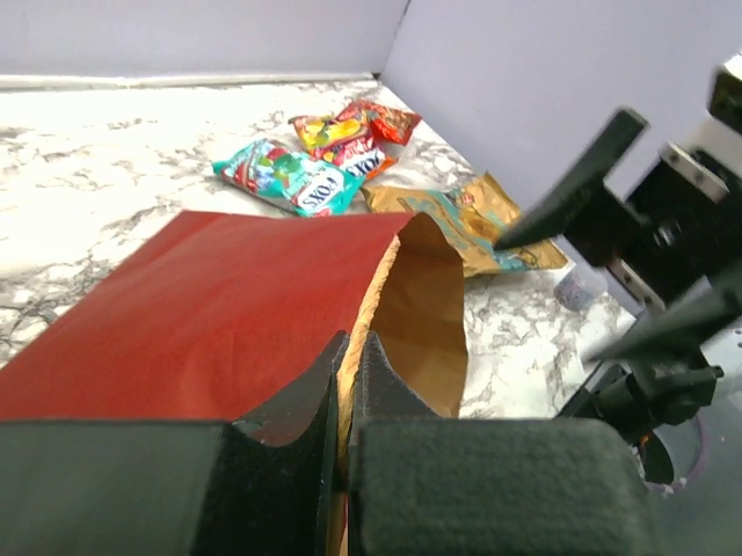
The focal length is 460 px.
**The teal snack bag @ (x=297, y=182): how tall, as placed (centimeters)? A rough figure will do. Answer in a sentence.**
The teal snack bag @ (x=297, y=182) rises 4 cm from the work surface.

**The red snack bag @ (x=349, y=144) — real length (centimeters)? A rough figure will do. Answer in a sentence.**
The estimate for the length of the red snack bag @ (x=349, y=144) is 16 cm.

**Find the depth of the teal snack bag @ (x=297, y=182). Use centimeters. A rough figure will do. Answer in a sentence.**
The teal snack bag @ (x=297, y=182) lies at roughly 60 cm from the camera.

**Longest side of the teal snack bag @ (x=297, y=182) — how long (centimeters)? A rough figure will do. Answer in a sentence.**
The longest measurement of the teal snack bag @ (x=297, y=182) is around 16 cm.

